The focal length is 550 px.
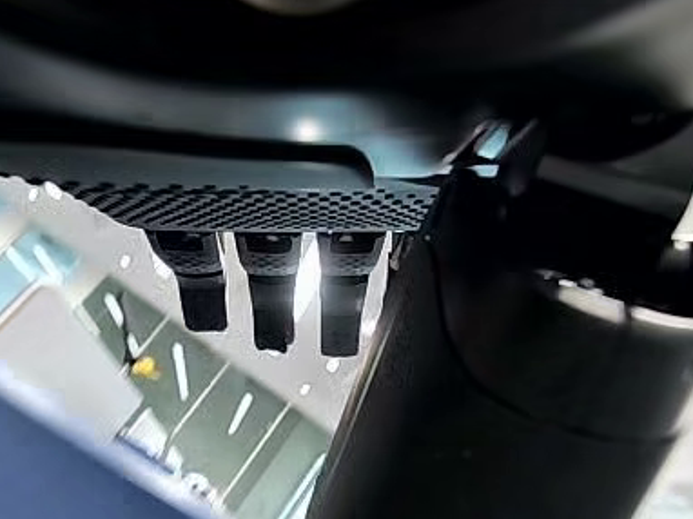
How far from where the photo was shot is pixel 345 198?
7.8 centimetres

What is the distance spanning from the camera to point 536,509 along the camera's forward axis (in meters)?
0.062

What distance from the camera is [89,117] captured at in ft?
0.178

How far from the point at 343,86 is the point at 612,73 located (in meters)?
0.023

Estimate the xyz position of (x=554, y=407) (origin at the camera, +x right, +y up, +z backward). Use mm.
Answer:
(22, -16, -57)

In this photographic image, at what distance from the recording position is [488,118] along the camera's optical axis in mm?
53

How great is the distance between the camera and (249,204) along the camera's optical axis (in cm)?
8.1

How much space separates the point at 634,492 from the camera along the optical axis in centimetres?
6.3

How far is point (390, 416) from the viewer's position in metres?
0.067

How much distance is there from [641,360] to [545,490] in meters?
0.018

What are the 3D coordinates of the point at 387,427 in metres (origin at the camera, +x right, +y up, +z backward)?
(0.005, -0.021, -0.068)

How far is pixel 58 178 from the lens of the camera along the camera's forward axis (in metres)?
0.070

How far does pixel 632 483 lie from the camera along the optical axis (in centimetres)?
6.2

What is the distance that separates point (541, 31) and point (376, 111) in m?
0.015

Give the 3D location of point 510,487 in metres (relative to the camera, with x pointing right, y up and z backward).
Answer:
(0.019, -0.026, -0.062)

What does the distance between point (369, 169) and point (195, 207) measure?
0.031 metres

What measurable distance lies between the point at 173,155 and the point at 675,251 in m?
0.054
